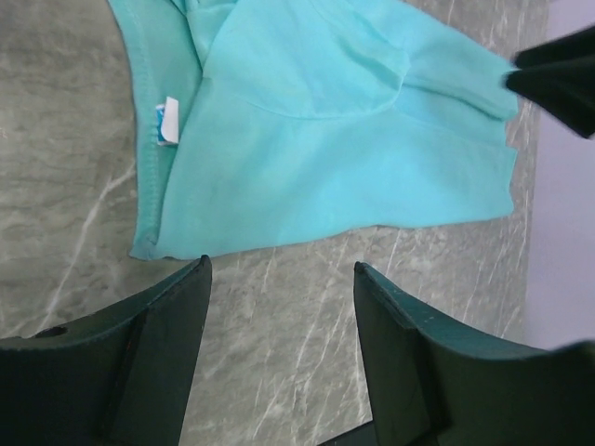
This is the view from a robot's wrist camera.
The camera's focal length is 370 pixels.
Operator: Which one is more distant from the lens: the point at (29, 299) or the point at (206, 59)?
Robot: The point at (206, 59).
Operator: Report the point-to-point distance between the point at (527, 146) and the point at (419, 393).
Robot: About 747 mm.
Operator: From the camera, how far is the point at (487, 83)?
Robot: About 510 mm.
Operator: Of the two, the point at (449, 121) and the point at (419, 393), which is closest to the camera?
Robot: The point at (419, 393).
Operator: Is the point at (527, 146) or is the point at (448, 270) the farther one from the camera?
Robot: The point at (527, 146).
